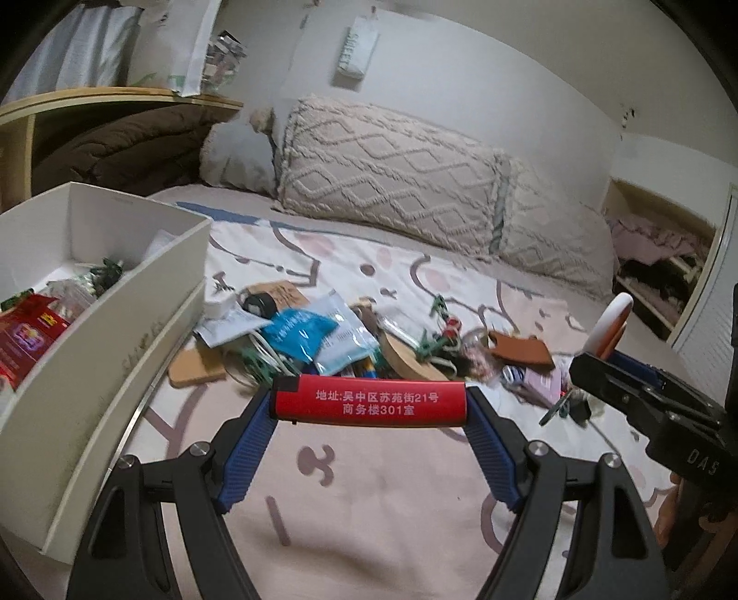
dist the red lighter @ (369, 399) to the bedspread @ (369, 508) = 12.1 centimetres
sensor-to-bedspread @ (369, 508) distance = 16.7 centimetres
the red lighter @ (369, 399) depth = 10.4 centimetres
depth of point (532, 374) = 31.4 centimetres
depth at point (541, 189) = 76.9 centimetres
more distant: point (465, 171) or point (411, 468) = point (465, 171)
